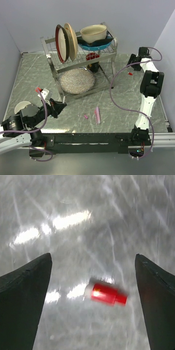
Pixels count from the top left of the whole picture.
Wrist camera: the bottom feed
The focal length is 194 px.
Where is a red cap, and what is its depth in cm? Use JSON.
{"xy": [105, 293], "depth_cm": 18.5}
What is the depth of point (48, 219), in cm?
18.7
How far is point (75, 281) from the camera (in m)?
0.196
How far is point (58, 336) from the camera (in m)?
0.219
